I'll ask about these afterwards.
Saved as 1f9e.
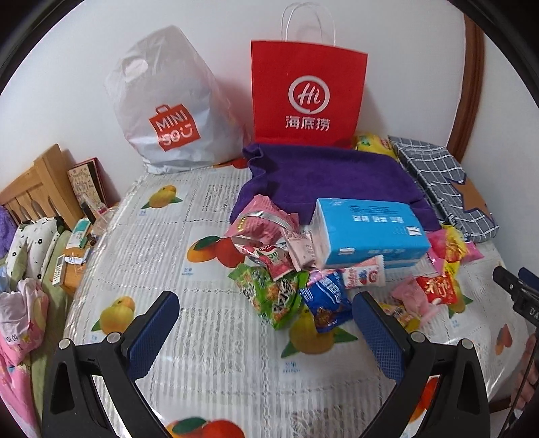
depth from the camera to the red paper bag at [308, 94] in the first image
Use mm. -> 338 mm
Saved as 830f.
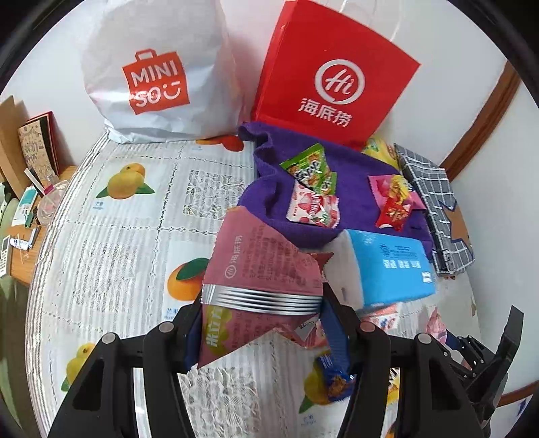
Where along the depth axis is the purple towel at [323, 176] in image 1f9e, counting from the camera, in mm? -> 399 mm
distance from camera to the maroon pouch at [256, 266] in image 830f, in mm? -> 85 mm
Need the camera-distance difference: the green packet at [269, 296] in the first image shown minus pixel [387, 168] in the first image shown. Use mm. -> -207 mm
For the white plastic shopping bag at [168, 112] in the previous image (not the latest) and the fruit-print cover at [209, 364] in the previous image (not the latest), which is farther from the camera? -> The white plastic shopping bag
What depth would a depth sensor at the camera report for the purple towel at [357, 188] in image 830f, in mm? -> 348 mm
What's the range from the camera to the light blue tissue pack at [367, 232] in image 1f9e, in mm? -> 223 mm
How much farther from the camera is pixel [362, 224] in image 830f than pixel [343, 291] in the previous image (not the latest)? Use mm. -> 94 mm
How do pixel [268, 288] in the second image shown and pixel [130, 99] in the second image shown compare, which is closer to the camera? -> Pixel [268, 288] in the second image shown
